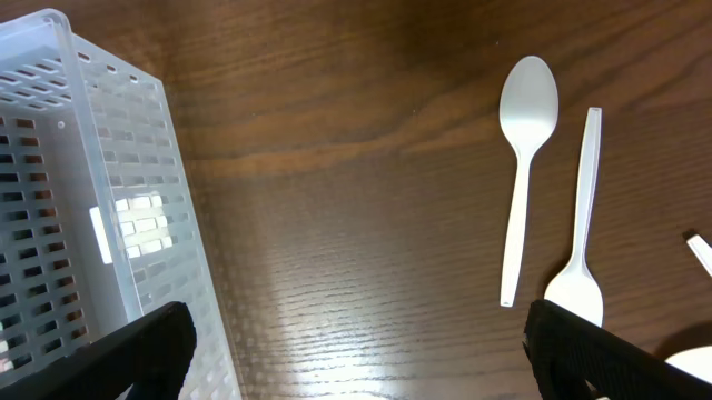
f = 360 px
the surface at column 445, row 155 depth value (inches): 10
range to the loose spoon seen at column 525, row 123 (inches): 9
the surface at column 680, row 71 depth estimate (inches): 9
